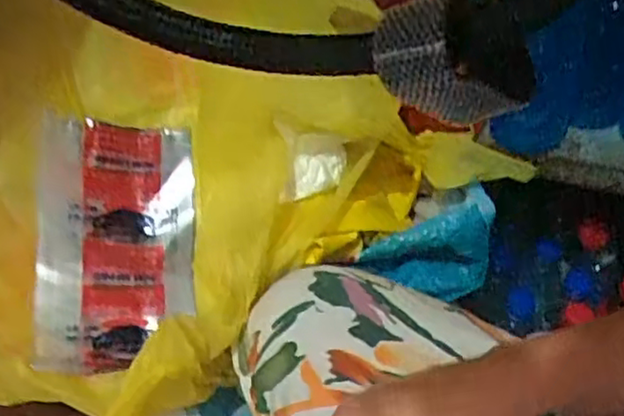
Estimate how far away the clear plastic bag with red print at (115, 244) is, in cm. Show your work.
Opposite edges: (116, 126), (113, 372)
True span ≈ 16.9 cm
Span in pixels = √((116 - 113)² + (372 - 126)²) = 246 px
Focal length ≈ 680 px
Distance = focal length · true span / span in pixels = 680 · 16.9 / 246 = 46.7 cm
